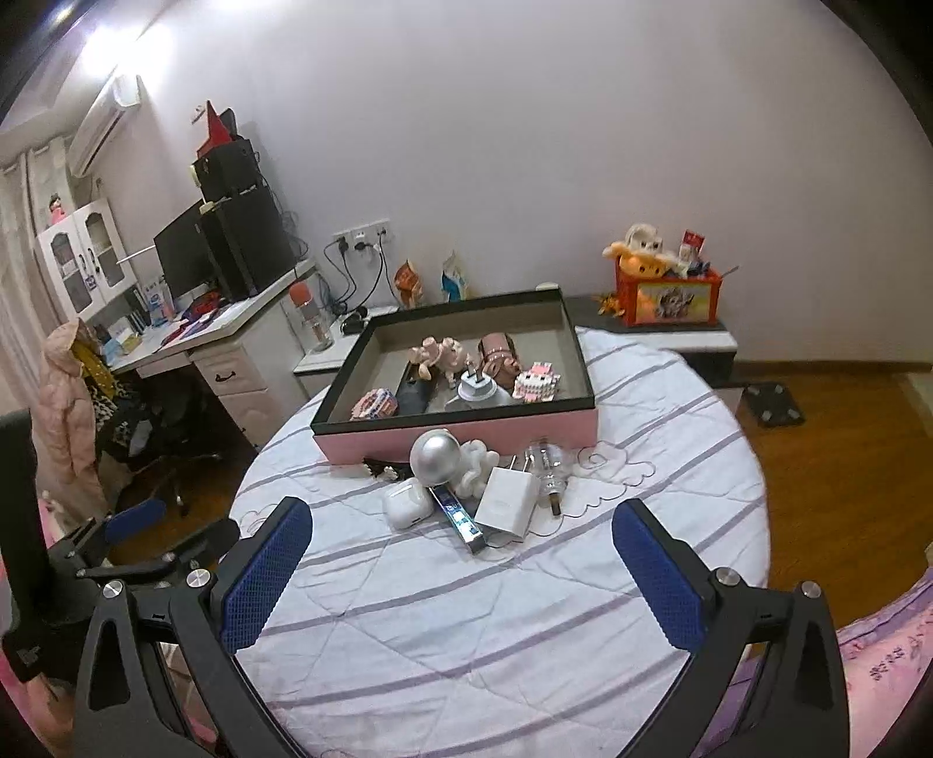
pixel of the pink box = <466, 434>
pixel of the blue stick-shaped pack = <457, 515>
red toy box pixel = <670, 297>
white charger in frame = yes
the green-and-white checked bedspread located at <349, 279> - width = not in this picture
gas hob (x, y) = not in the image
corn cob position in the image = not in this picture
